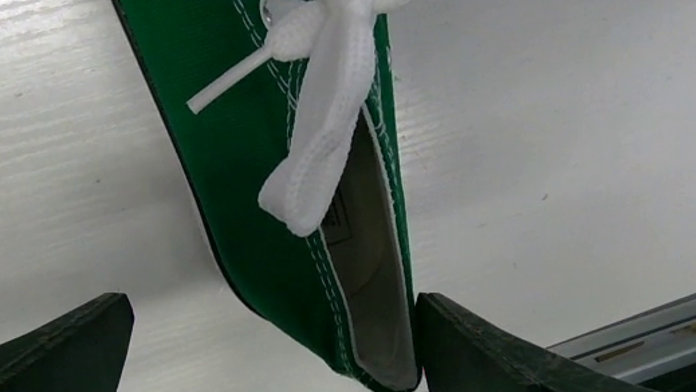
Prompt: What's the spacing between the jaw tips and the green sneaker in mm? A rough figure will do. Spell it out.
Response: Sixty millimetres

